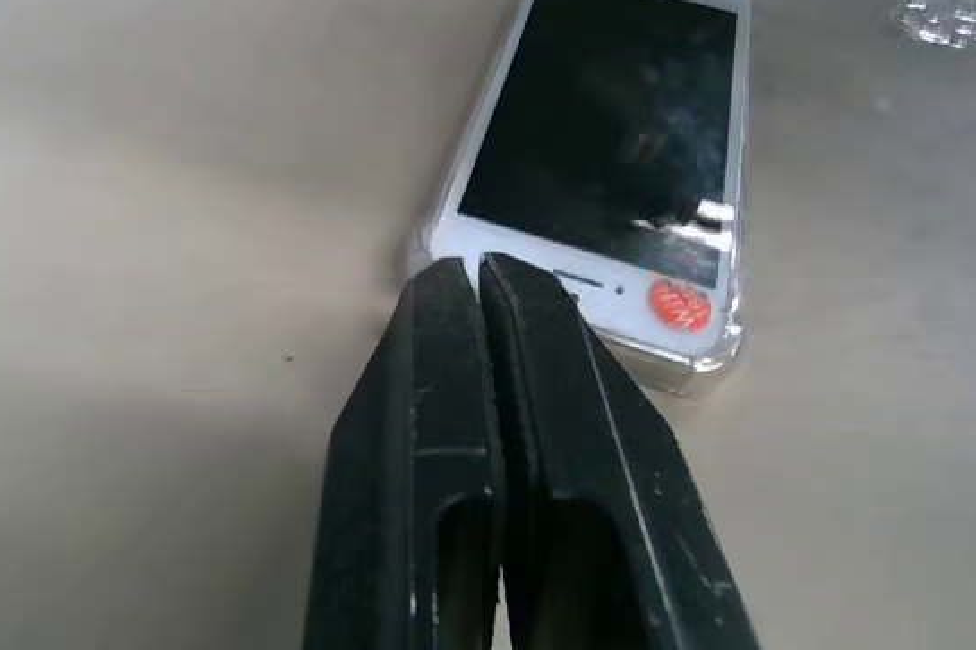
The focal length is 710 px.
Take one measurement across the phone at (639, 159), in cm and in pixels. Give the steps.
Actual size: about 5.9 cm
Opposite edges: (484, 90), (739, 204)
Size in the image = sqrt((739 - 484)^2 + (204 - 90)^2) = 279 px
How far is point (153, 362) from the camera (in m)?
0.117
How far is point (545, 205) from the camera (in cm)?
13.9
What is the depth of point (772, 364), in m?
0.126
